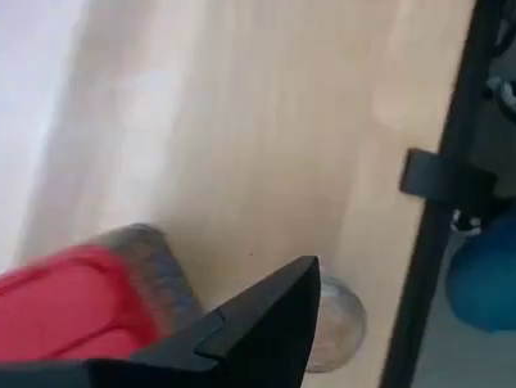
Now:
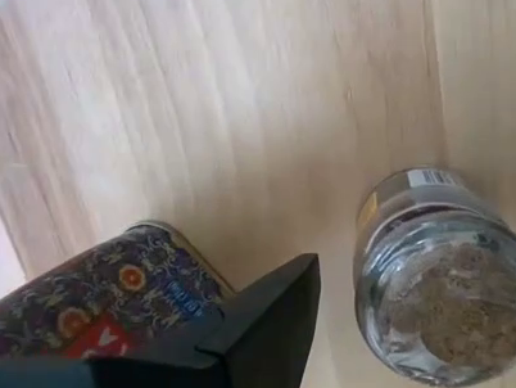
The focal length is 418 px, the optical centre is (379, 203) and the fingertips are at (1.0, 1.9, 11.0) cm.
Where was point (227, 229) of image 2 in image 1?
[201, 243]
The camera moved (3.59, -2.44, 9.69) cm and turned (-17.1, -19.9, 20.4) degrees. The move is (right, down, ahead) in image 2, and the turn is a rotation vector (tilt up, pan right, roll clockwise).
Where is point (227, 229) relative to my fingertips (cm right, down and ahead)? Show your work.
Same point in image 1: (201, 243)
Lens distortion: small
With the camera's turn undone = (201, 243) rotated by (17.1, 19.9, -20.4) degrees = (355, 151)
Shift in x = 355 - 227 = 128 px
Pixels from centre = 355 - 379 = -24 px
Depth = (focal length × move right - pixels from centre × move ahead) / shift = (418 × 3.59 - (-24) × 9.69) / 128 = (1500.62 - (-232.56)) / 128 = 1733.18 / 128 = 13.5 cm
Right of the camera = (x - centre x) × depth / focal length = (227 - 379) × 13.5 / 418 = -4.9 cm
Down from the camera = (y - centre y) × depth / focal length = (229 - 203) × 13.5 / 418 = 0.8 cm
From the fingertips = (right, down, depth) - fingertips = (-4.9, 0.8, 13.5) - (1.0, 1.9, 11.0) = (-5.9, -1.1, 2.5) cm
Between the fingers? no
